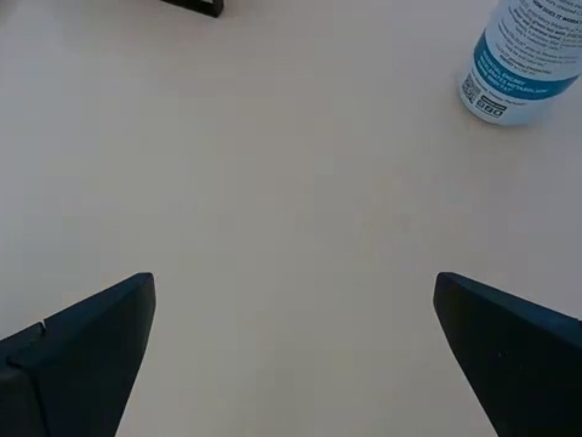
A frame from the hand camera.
Give the depth of the can at pixel x=545, y=37 relative to the camera.
1. 11 cm
2. 18 cm
Answer: 2.
Lateral offset, tool tip to the can at pixel x=545, y=37?
1. right 12 cm
2. left 12 cm
Answer: 1.
Looking through the gripper camera, what's the vertical distance between the gripper's aim line and the can at pixel x=545, y=37?
1. up 7 cm
2. down 7 cm
Answer: 1.
